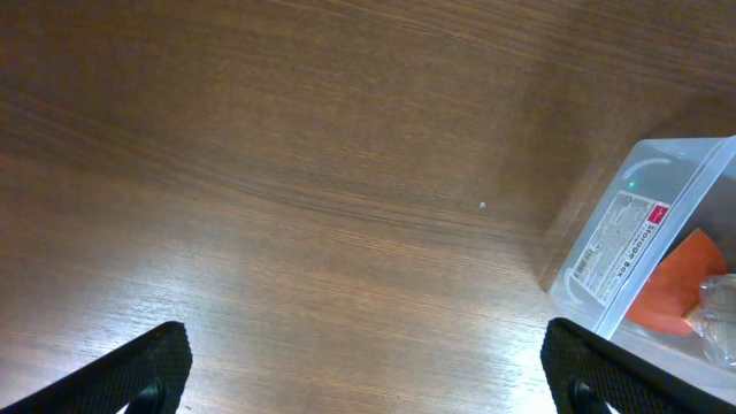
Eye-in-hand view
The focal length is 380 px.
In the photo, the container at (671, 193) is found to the right of the gripper.
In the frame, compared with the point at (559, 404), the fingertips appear higher.
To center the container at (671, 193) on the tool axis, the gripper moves 201 millimetres right and 27 millimetres down.
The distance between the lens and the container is 245 millimetres.
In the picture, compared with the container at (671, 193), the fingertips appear lower.
